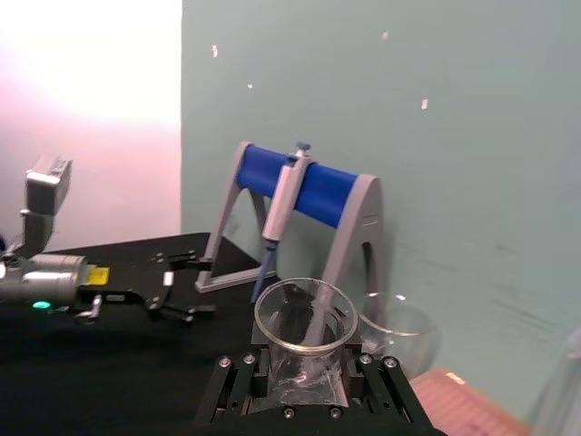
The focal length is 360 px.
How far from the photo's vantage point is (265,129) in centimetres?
72.7

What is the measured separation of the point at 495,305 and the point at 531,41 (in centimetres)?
27.0

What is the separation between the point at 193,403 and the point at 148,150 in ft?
2.762

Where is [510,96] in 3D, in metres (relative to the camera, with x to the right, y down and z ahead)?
(0.223, -0.122, 0.355)

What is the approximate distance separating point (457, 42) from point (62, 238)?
108.8 centimetres

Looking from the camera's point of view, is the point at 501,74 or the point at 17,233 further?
the point at 17,233

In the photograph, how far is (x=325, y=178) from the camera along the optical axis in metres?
0.457

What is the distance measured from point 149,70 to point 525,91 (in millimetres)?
947

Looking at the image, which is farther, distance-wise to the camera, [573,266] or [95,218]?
[95,218]

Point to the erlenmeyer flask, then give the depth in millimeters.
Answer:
(304, 364), 148 millimeters

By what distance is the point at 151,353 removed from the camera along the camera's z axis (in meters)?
0.482

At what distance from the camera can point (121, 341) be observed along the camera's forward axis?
0.500 m

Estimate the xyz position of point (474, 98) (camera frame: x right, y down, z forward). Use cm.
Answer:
(20.2, -13.0, 38.4)

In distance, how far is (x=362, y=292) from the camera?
0.557m

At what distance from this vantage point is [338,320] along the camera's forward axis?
168 mm

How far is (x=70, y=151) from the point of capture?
96.4cm

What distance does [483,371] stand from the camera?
0.409m

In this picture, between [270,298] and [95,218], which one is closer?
[270,298]
